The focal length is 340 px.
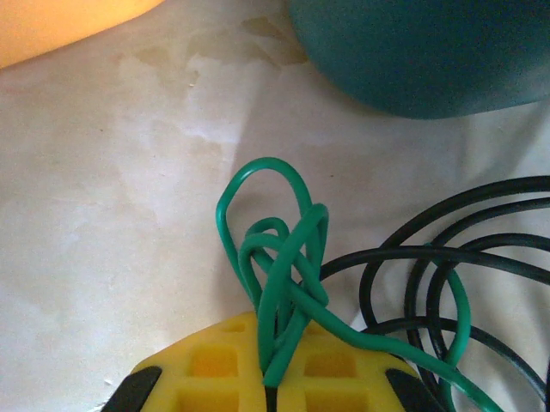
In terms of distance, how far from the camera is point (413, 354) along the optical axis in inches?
2.77

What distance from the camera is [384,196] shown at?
0.346 ft

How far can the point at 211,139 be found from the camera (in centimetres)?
10.5

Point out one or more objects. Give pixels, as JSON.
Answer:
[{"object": "green cable", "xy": [279, 257]}]

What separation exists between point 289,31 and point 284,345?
0.328 ft

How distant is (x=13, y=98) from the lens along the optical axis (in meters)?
0.103

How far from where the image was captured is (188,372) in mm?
64

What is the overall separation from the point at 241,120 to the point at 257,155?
0.041 feet

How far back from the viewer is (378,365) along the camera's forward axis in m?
0.065

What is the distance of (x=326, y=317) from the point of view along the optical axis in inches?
2.63

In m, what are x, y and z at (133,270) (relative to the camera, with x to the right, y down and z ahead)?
(-0.038, 0.018, 0.095)

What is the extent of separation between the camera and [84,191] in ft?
0.324

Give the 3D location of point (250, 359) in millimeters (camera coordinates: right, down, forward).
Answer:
(-4, 30, 68)

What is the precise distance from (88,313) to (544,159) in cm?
15.1

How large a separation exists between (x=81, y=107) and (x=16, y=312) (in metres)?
0.062
